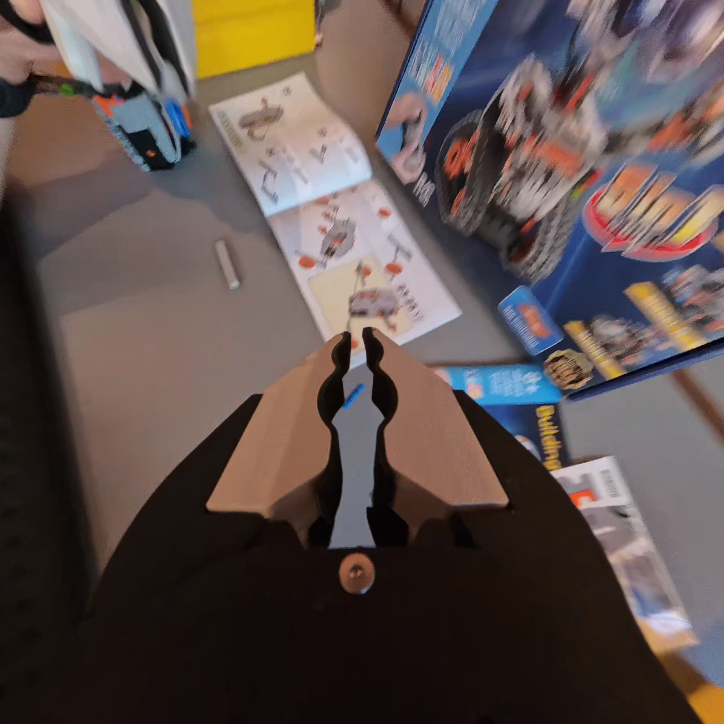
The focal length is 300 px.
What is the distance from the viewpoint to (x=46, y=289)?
29.4 cm

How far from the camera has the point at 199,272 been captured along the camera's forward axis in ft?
0.99

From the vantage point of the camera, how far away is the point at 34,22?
126 mm

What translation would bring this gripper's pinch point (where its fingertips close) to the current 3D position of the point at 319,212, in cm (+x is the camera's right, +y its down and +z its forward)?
(-4.2, -14.0, 15.8)

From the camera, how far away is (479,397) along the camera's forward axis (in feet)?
0.86

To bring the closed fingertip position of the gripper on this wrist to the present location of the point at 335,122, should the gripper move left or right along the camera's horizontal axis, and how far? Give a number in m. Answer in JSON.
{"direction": "left", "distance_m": 0.027}

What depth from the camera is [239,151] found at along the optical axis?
32.7 centimetres

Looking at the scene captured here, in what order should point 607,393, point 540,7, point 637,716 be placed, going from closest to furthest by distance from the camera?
point 637,716, point 540,7, point 607,393

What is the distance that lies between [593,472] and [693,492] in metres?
0.08

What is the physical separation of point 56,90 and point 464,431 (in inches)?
15.77

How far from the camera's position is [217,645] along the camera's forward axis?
0.04 m

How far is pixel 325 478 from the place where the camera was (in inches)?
2.80

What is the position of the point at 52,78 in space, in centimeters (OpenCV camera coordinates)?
(-24.5, -22.4, 24.0)

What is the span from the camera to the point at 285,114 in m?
0.35

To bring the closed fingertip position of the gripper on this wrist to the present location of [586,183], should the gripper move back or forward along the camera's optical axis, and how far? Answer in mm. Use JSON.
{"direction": "forward", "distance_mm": 38}

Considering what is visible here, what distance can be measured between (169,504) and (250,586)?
2.9 centimetres

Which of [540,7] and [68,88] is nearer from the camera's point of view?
[540,7]

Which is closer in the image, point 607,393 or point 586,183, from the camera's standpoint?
point 586,183

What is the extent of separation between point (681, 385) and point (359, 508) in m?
0.31

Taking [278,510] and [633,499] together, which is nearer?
[278,510]

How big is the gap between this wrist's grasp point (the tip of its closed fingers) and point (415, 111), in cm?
24.9

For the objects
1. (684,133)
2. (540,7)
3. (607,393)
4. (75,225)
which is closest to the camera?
(684,133)

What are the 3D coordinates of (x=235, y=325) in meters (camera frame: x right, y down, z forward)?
(-0.120, -0.034, 0.286)

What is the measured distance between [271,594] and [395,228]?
0.32 meters

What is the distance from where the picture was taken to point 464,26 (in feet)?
0.73

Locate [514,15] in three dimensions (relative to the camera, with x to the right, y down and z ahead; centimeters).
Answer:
(9.9, -22.3, 19.6)

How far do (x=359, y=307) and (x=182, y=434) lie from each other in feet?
0.63
